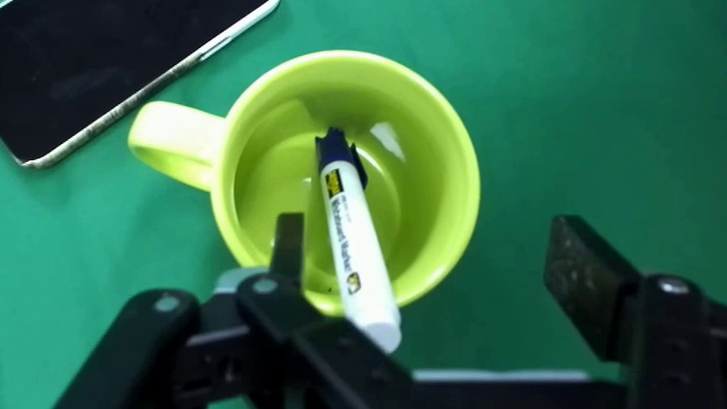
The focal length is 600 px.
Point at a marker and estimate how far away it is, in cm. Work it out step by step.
Position in the image: (360, 245)
Endpoints: (331, 247), (377, 236)
Apparent size = sqrt((377 - 331)^2 + (247 - 236)^2) = 47 px
True size: about 1.5 cm
Distance = focal length * true size / apparent size = 600 * 1.5 / 47 = 19.1 cm
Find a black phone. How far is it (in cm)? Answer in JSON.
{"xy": [113, 26], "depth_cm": 27.8}
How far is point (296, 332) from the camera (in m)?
0.098
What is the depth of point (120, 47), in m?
0.277
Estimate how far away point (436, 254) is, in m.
0.197
